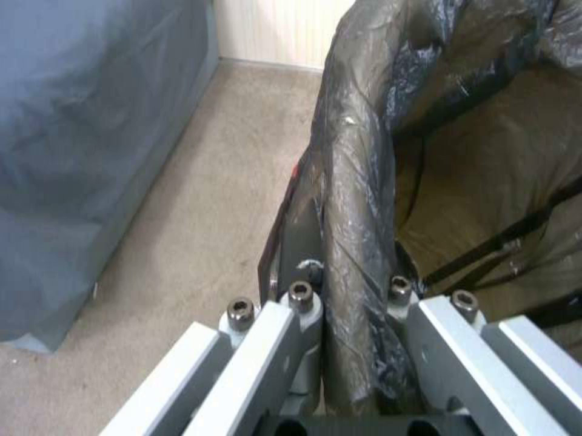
[request] Which one is more in the foreground, the spot at (535, 20) or the spot at (28, 409)? Return JSON.
[reply] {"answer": "spot at (535, 20)"}
[request] What distance is the spot at (524, 23) from the camera at, in inches? Return JSON.
[reply] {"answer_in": 6}
[request] What's the camera's distance to the spot at (94, 315), in inches? Return JSON.
[reply] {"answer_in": 21}
[request] Could you estimate how far the spot at (89, 48) is from the camera, in inches? Return JSON.
[reply] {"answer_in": 17}
[request] ok so the spot at (61, 321) and the spot at (239, 170), which one is further away from the camera in this shot
Return JSON.
[reply] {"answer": "spot at (239, 170)"}
